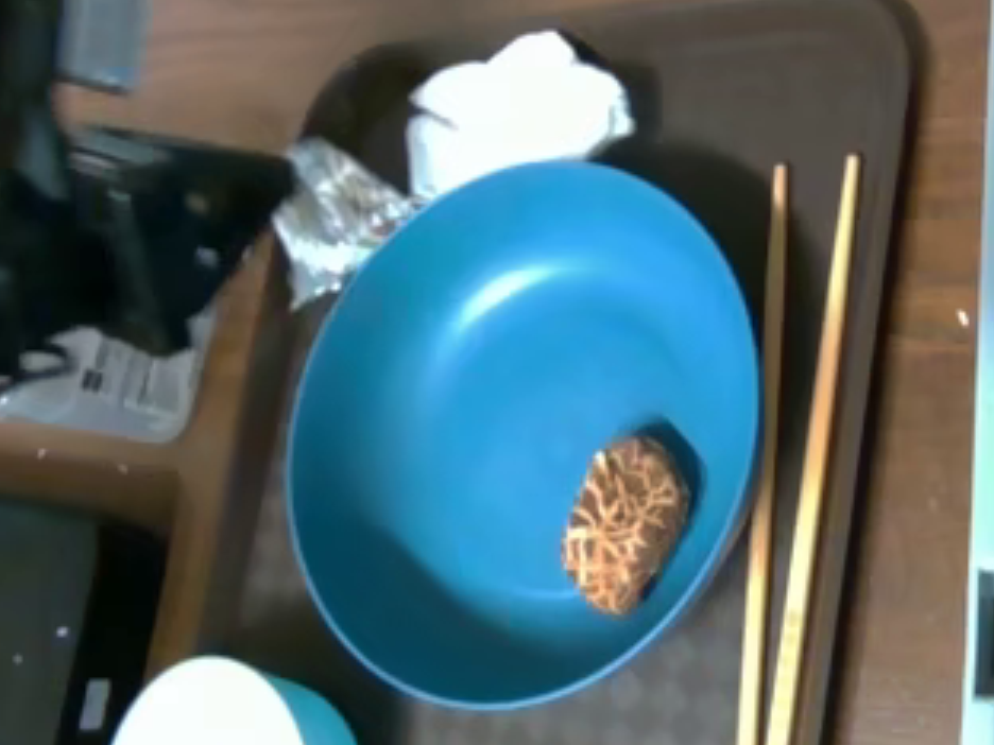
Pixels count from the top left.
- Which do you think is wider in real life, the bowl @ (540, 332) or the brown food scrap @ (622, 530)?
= bowl
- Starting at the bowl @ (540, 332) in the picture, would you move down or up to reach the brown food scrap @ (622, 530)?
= down
